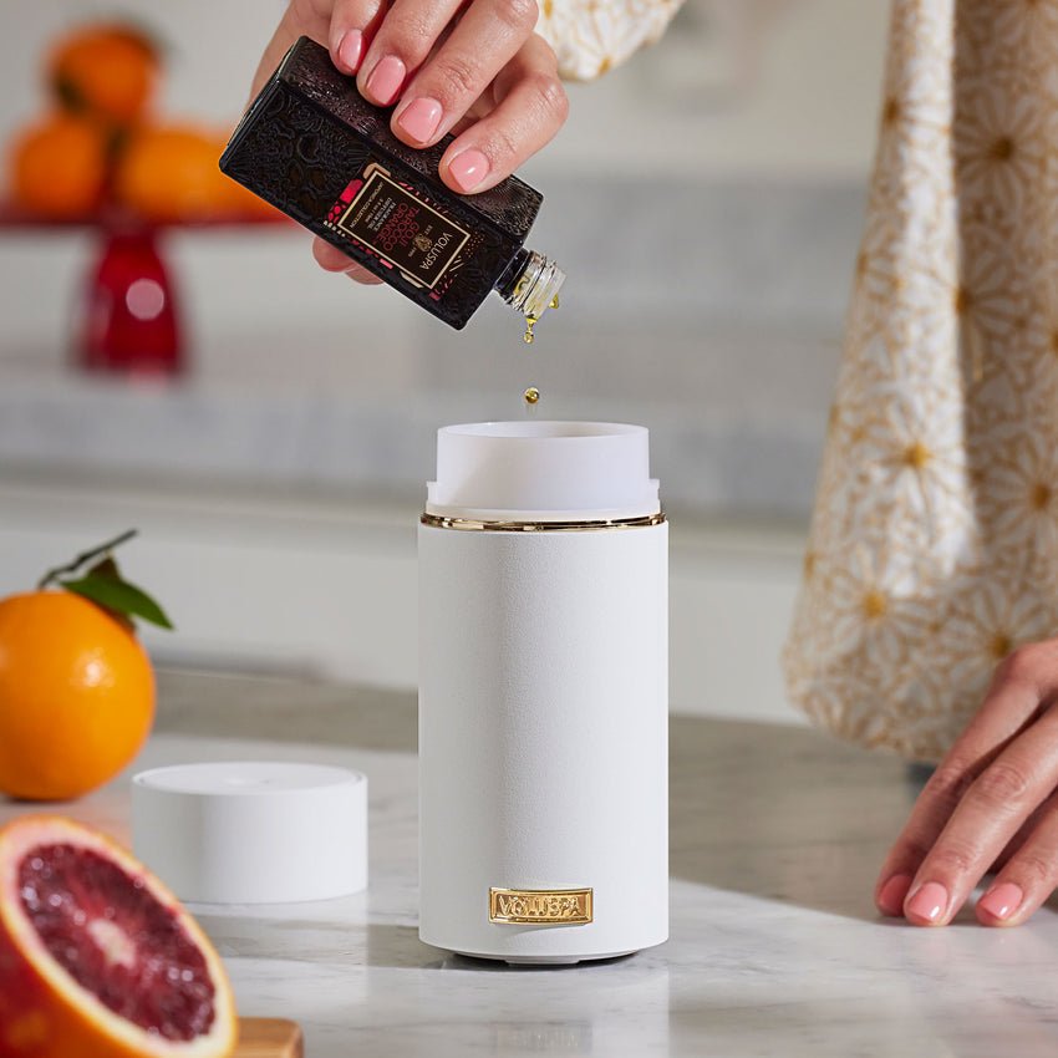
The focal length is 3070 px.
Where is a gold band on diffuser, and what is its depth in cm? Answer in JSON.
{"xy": [542, 525], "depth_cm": 89.3}
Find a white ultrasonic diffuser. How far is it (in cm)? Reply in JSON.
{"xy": [542, 693], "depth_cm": 90.1}
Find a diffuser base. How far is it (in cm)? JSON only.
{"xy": [547, 956], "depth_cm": 91.1}
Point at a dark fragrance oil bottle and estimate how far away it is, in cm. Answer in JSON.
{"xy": [387, 194], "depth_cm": 93.1}
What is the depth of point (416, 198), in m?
0.930
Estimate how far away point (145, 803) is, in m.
0.999
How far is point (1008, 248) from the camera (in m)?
1.223
